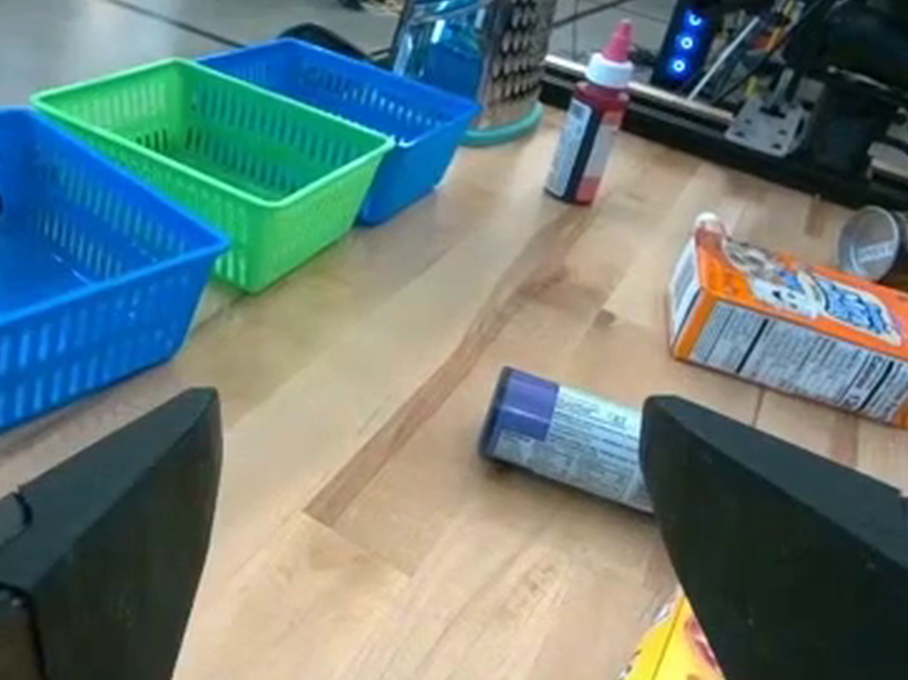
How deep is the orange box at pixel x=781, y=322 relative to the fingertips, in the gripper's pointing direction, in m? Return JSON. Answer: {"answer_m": 0.30}
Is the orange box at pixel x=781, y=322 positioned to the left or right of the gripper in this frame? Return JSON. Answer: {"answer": "right"}
